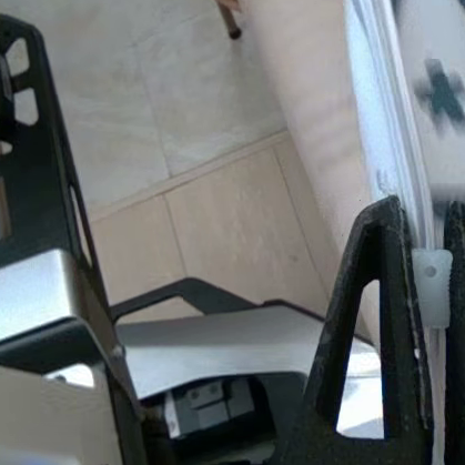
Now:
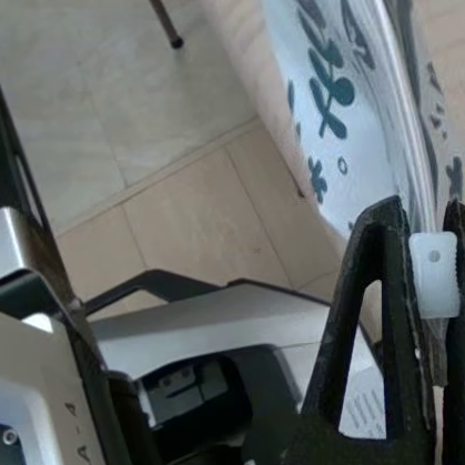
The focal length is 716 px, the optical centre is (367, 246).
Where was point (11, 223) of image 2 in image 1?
[61, 266]
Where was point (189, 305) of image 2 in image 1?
[223, 322]
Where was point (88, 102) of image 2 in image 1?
[140, 85]
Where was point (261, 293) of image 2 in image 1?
[295, 317]
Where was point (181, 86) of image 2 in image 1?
[235, 79]
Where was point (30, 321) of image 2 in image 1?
[72, 375]
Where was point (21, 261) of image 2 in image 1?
[68, 307]
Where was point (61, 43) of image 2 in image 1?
[119, 21]
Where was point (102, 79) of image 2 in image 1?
[156, 62]
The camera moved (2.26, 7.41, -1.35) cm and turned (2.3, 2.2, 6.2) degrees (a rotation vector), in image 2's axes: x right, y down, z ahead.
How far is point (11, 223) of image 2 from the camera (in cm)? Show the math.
Match in image 1: (61, 266)
Lens distortion: small
Without the rotation = (61, 266) rotated by (-2.3, -2.2, -6.2) degrees = (33, 331)
Disparity in y = 331 - 223 = 108 px
Pixels from centre = 331 - 246 = 85 px
Depth = (focal length × move down - pixels from centre × move ahead) / disparity = (716 × 7.41 - 85 × (-1.35)) / 108 = (5305.56 - (-114.75)) / 108 = 5420.31 / 108 = 50.2 cm
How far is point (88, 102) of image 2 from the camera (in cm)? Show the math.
Match in image 1: (140, 85)
Lens distortion: small
Without the rotation = (140, 85) rotated by (-2.3, -2.2, -6.2) degrees = (97, 140)
Disparity in y = 140 - 102 = 38 px
Pixels from centre = 140 - 246 = -106 px
Depth = (focal length × move down - pixels from centre × move ahead) / disparity = (716 × 7.41 - (-106) × (-1.35)) / 38 = (5305.56 - 143.1) / 38 = 5162.46 / 38 = 135.9 cm
